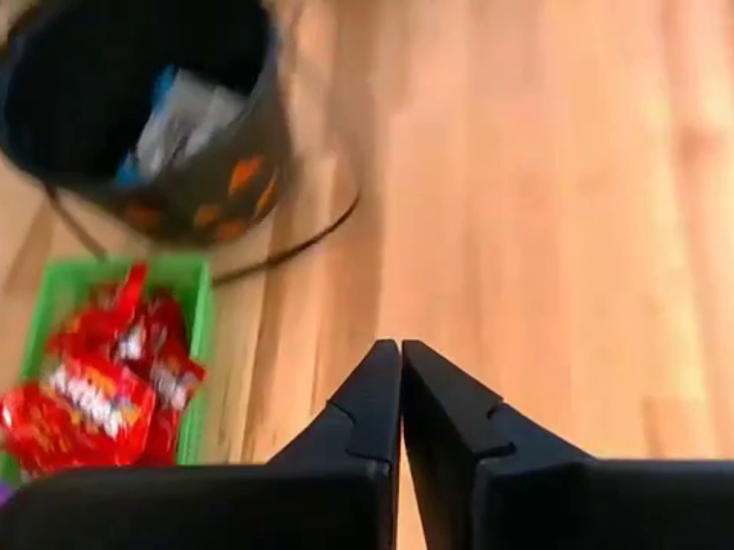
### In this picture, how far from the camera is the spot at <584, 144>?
39.8 centimetres

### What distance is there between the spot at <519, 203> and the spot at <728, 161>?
16.6 centimetres

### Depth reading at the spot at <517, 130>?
40.6 centimetres

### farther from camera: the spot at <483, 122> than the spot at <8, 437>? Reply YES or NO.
YES

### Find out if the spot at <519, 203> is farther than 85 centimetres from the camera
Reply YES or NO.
NO

